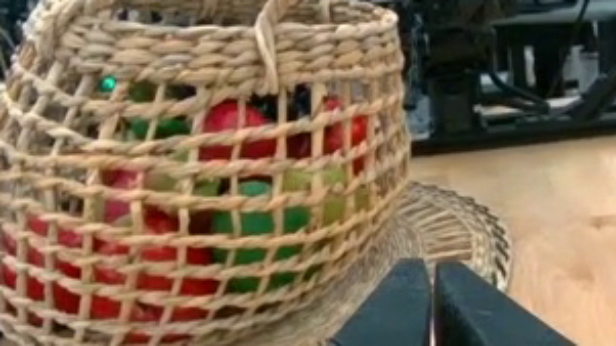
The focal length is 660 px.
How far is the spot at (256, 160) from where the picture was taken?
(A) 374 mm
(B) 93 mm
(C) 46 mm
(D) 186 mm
A
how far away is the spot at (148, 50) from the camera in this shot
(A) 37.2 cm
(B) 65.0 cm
A
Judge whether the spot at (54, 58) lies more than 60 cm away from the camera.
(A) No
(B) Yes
A
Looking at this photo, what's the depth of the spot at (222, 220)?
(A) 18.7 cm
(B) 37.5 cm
B
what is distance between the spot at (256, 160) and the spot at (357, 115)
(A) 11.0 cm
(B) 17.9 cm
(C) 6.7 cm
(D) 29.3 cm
C
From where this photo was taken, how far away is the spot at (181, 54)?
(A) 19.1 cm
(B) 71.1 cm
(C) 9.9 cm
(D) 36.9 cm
D
